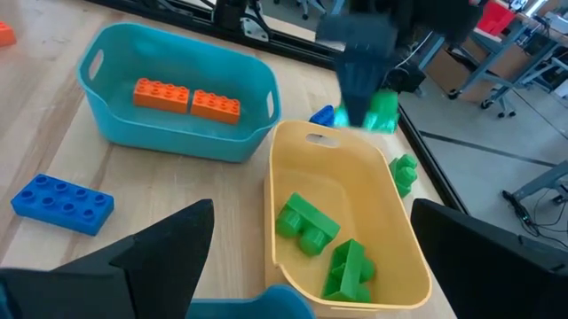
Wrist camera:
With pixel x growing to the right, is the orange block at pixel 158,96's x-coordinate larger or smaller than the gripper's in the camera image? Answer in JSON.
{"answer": "smaller"}
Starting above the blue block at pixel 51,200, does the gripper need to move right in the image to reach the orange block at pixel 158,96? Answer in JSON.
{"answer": "yes"}
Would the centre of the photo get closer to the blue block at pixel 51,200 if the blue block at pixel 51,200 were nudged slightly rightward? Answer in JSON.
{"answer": "yes"}
